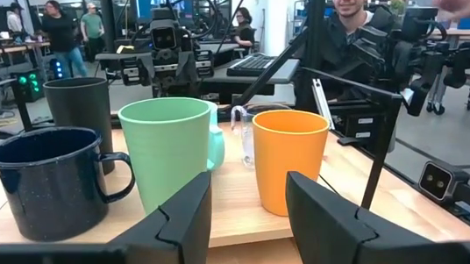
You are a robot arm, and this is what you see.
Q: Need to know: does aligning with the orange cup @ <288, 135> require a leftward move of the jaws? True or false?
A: False
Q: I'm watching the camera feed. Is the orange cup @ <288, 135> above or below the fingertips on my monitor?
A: In the camera image, the orange cup @ <288, 135> is above the fingertips.
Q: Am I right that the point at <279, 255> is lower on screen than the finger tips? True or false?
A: True.
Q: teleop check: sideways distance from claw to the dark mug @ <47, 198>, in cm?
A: 16.8 centimetres to the left or so.
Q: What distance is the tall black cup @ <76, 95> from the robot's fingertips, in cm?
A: I'd put it at 30.3 centimetres.
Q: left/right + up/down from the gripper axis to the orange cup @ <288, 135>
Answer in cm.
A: It's 4.8 centimetres to the right and 3.1 centimetres down in the gripper's frame.
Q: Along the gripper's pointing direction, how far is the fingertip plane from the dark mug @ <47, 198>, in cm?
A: Still 12.0 centimetres.
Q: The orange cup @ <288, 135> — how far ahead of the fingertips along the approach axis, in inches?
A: That'd be 5.8 inches.
